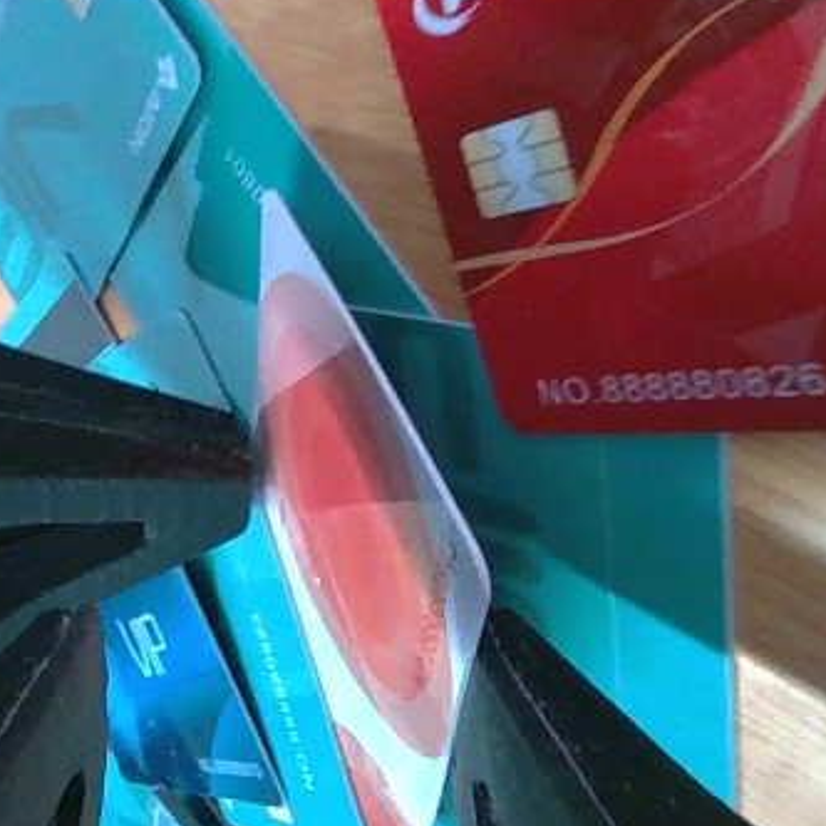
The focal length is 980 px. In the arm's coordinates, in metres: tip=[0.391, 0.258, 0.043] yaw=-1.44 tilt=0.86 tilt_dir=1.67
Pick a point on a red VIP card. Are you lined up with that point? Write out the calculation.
Red VIP card: pixel (728, 21)
Where the gripper would land if lowered vertically: (395, 583)
Error right in the image ~ 0.021 m
Error up in the image ~ 0.061 m
Image right, in the arm's axes = (cos(yaw), sin(yaw)) = (cos(-1.44), sin(-1.44)) = (0.130, -0.991)
Image up, in the arm's axes = (-sin(yaw), cos(yaw)) = (0.991, 0.130)
Move = error right * image right + error up * image up = 0.021 * (0.130, -0.991) + 0.061 * (0.991, 0.130) = (0.063, -0.013) m
Goal = tip + move = (0.391, 0.258) + (0.063, -0.013) = (0.454, 0.245) m
Distance to move = sqrt(0.063**2 + (-0.013)**2) = 0.064 m
Lined up (within 0.02 m)? 0.064 >= 0.02, so no
